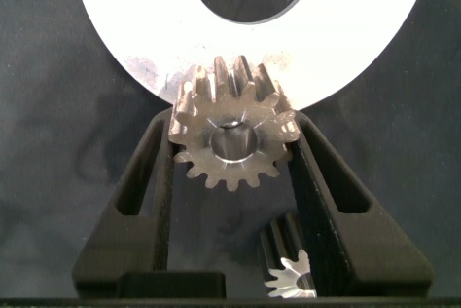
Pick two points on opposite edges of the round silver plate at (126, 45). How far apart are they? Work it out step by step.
Actual size: about 12.3 cm
Edge pixels: (98, 33), (395, 33)
Size in pixels = 395 - 98 = 297 px
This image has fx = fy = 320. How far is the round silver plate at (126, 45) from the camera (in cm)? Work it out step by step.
Depth = focal length * actual size / size in pixels = 320 * 12.3 / 297 = 13.3 cm
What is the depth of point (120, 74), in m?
0.145
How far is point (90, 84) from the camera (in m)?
0.147
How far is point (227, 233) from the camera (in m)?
0.191
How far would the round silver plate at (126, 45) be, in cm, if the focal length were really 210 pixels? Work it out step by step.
Depth = focal length * actual size / size in pixels = 210 * 12.3 / 297 = 8.7 cm
